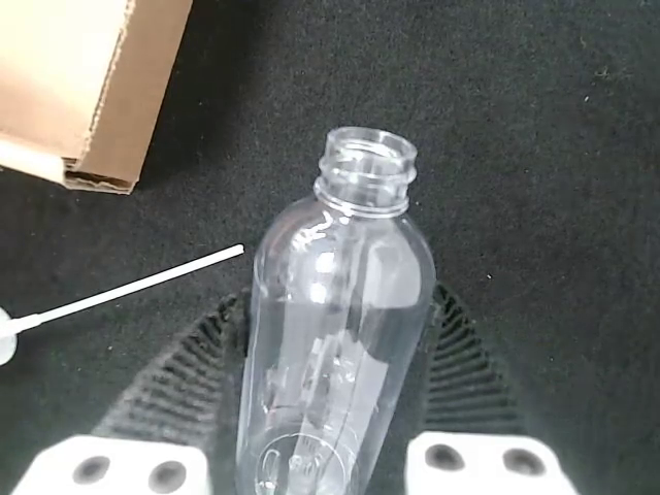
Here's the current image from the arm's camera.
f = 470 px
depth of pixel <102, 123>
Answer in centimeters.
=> From the lens, pixel <102, 123> is about 13.1cm away.
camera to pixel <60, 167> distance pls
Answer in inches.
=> From the lens, pixel <60, 167> is about 4.9in away.
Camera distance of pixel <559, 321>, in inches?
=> Pixel <559, 321> lies at roughly 7.3in from the camera.
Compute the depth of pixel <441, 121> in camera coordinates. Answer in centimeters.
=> The camera is separated from pixel <441, 121> by 18.2cm.
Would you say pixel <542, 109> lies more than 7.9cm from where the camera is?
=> Yes
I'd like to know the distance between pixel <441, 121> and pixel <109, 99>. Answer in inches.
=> The distance from pixel <441, 121> to pixel <109, 99> is 4.6in.
